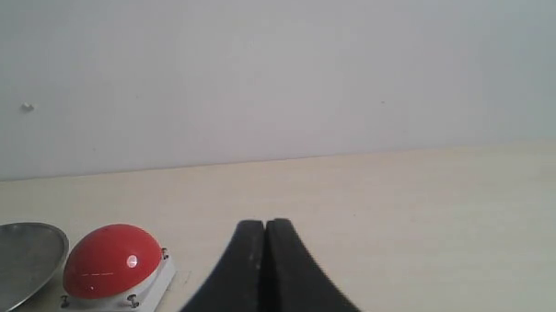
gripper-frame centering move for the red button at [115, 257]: 13 centimetres left and 18 centimetres down
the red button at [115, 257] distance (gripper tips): 33 centimetres
